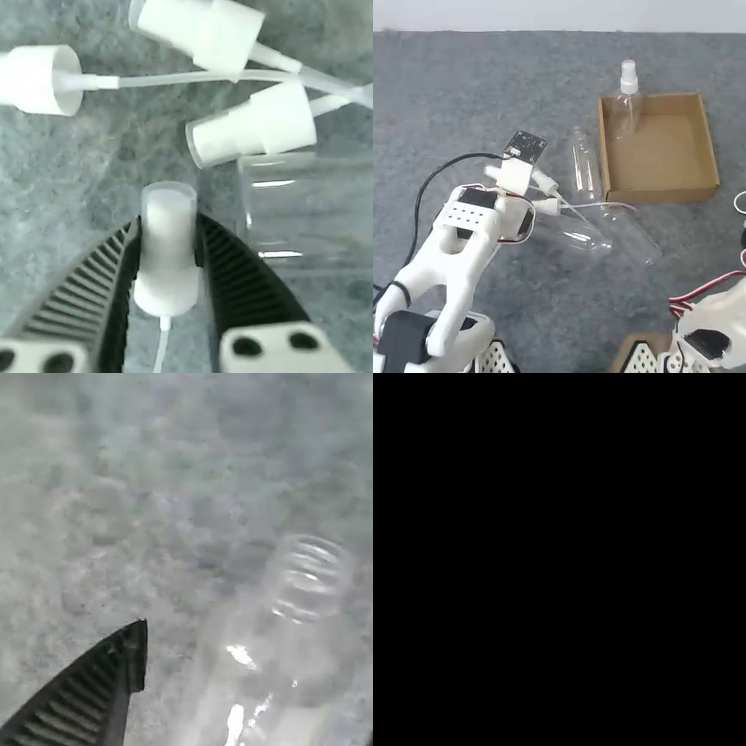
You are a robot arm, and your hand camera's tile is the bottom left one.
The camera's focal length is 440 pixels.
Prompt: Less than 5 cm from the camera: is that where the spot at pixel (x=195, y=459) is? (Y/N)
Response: N.

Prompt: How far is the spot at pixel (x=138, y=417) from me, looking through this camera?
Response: 11.6 cm.

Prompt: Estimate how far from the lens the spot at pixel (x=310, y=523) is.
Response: 12.2 cm.

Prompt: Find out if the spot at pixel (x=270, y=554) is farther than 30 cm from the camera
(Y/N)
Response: N.

